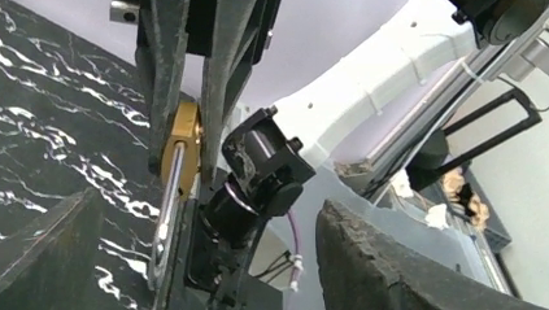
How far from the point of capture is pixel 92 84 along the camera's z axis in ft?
2.267

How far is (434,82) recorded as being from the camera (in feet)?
2.818

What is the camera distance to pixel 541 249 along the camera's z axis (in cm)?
285.3

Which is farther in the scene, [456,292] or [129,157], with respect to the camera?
[129,157]

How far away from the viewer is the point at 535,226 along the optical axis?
296.1 centimetres

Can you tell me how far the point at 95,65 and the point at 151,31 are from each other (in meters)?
0.542

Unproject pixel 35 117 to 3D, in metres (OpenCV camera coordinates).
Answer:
(-0.260, -0.041, 0.585)

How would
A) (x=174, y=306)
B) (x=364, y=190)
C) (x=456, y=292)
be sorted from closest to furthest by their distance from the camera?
1. (x=456, y=292)
2. (x=174, y=306)
3. (x=364, y=190)

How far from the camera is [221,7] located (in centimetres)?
21.4

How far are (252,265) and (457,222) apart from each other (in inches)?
22.11

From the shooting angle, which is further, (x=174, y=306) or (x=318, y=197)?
(x=318, y=197)

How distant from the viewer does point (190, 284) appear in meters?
0.548

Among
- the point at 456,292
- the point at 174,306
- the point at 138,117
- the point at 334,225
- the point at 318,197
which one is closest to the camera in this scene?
the point at 456,292

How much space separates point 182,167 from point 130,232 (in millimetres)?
368

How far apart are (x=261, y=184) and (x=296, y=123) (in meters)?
0.068

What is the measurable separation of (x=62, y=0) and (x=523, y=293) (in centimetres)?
267.5

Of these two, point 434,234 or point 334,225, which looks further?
point 434,234

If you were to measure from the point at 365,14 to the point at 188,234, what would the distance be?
0.412 m

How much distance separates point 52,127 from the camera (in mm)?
589

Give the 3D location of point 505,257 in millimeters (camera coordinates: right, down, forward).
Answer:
(1163, 520, 3009)

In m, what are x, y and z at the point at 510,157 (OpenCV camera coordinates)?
(1.316, 0.012, 3.318)

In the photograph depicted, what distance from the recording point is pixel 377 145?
91.5 cm

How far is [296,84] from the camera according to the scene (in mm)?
854
